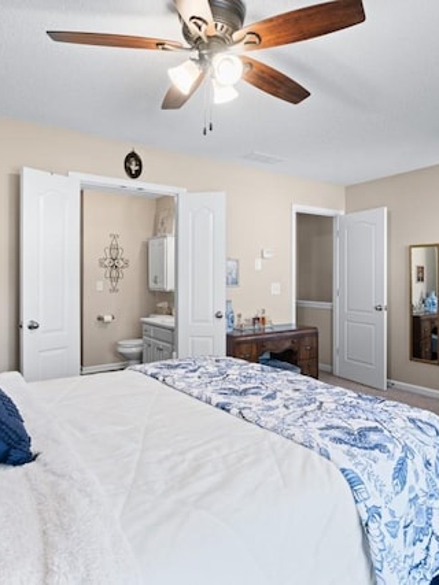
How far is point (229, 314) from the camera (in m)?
4.367
